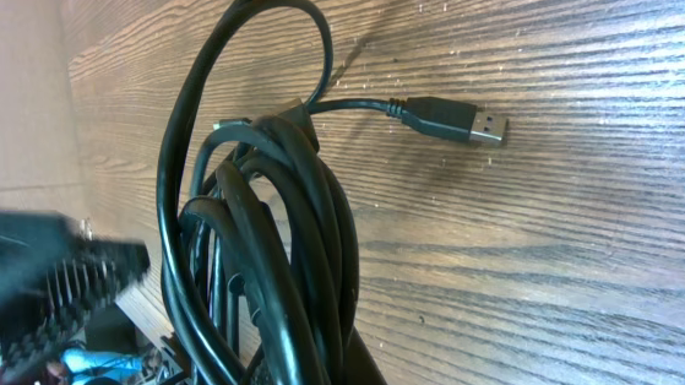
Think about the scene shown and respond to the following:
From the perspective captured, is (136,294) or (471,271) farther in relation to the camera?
(136,294)

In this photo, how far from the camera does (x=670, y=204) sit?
13.1 centimetres

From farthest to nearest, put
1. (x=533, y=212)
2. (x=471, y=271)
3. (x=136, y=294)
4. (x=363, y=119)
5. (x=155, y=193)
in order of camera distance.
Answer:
(x=136, y=294)
(x=155, y=193)
(x=363, y=119)
(x=471, y=271)
(x=533, y=212)

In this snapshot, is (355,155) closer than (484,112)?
No

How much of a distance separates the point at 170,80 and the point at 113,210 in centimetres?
32.7

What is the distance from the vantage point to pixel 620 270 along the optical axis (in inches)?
5.66

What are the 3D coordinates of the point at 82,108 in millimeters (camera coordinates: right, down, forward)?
(-450, -146, 667)

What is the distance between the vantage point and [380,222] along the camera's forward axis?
22.0 centimetres

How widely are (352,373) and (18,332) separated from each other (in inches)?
6.68

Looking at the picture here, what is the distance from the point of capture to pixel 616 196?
14.1 centimetres

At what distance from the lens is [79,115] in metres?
0.689

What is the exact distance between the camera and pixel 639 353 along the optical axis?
0.144m

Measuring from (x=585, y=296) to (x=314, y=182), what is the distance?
12.6cm

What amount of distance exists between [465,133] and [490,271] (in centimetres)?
6.2

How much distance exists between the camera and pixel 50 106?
69.9cm

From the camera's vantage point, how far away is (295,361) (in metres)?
0.064

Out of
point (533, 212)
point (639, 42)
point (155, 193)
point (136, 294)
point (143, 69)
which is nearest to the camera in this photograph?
point (639, 42)

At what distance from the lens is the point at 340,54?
224mm

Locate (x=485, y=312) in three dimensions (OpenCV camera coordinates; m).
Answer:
(0.065, 0.054, 0.183)

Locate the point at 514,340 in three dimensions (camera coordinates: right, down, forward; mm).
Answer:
(75, 64, 175)

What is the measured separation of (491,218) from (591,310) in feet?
0.162

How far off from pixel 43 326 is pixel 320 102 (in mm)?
176

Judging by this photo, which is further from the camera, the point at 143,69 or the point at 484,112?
the point at 143,69
